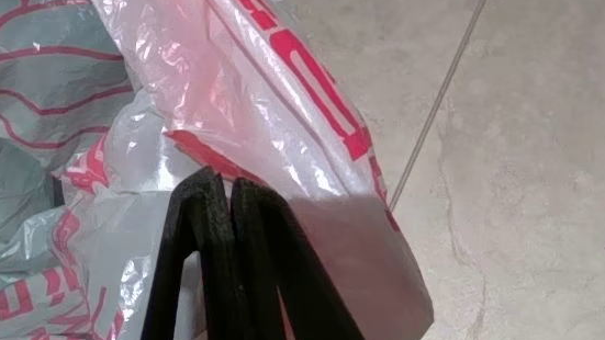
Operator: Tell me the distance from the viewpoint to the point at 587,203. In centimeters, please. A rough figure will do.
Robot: 42cm or so.
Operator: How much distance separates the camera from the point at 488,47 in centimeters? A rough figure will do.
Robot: The depth is 45cm.
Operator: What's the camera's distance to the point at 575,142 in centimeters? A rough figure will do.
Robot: Approximately 43cm.
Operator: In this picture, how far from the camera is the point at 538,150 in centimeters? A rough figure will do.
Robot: It's 43cm away.
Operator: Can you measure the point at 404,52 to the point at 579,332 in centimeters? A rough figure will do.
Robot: They're about 19cm apart.
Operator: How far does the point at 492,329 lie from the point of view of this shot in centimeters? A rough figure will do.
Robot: Estimated at 40cm.
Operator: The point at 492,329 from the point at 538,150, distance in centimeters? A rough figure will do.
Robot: I'd say 10cm.
